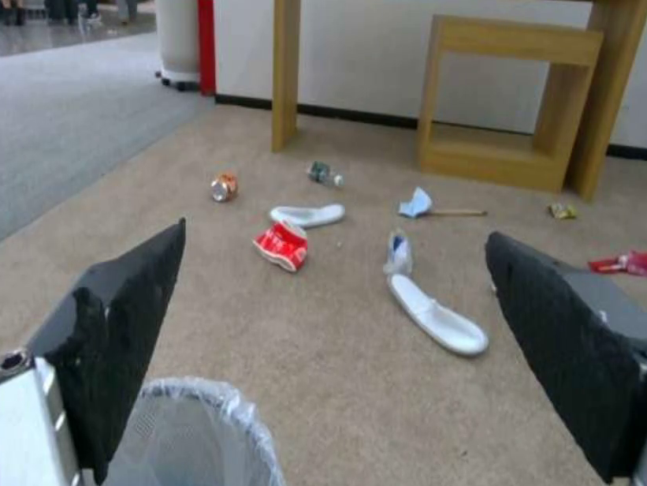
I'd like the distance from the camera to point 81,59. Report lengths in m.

3.3 m

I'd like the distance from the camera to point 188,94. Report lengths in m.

2.6 m

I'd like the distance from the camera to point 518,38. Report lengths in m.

1.5 m

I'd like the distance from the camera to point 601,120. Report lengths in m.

1.6 m

